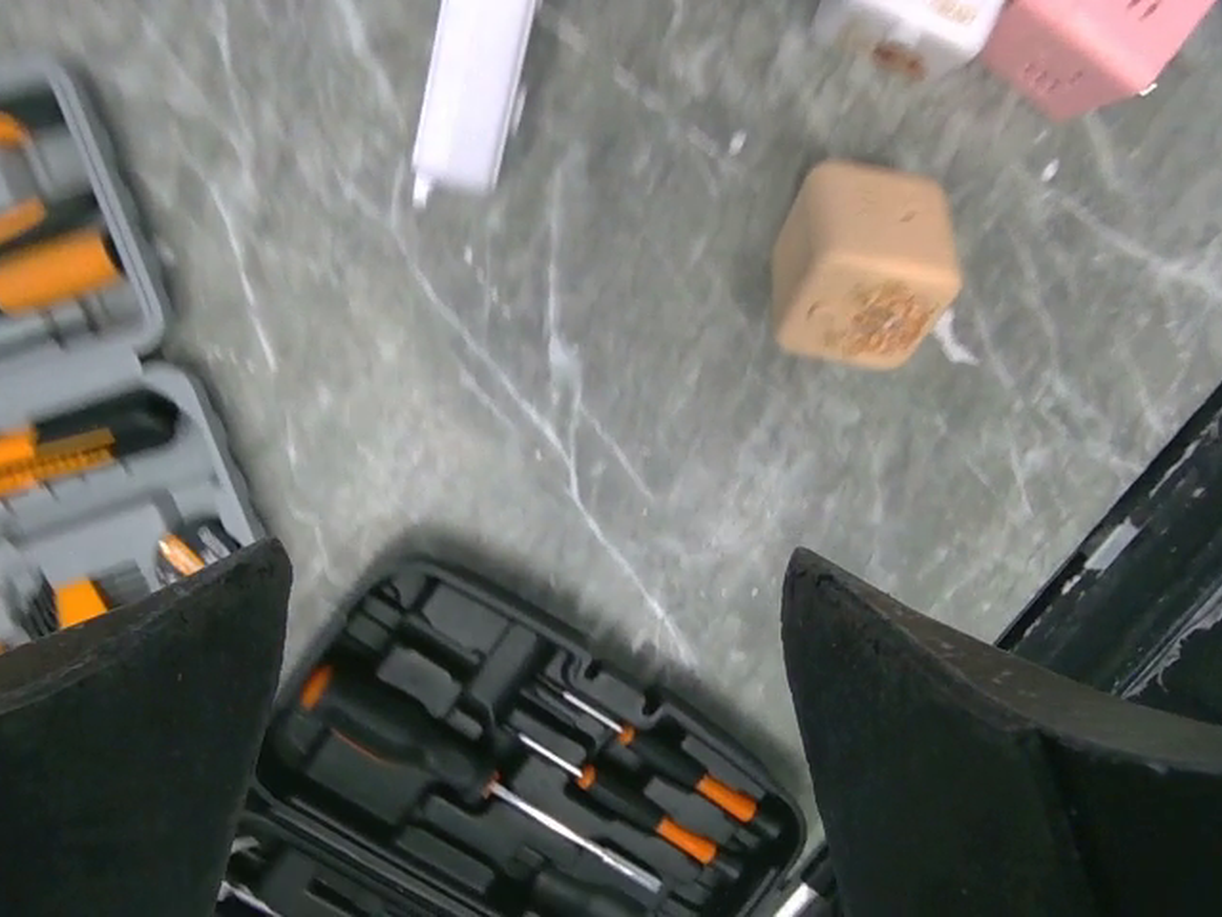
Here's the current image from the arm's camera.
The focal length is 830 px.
**Question:** Does hugging the right side of the frame give more or less clearance from the pink cube socket located at (x=1085, y=52) than hugging the left side?
**Answer:** Less

**Question:** With x set to the pink cube socket located at (x=1085, y=52)'s center column, would img[:, x:] contain the beige cube socket located at (x=865, y=256)'s center?
**Answer:** No

**Question:** Say someone nudges the beige cube socket located at (x=865, y=256) straight away from the middle of the picture. Would it slide right or left?
**Answer:** Right

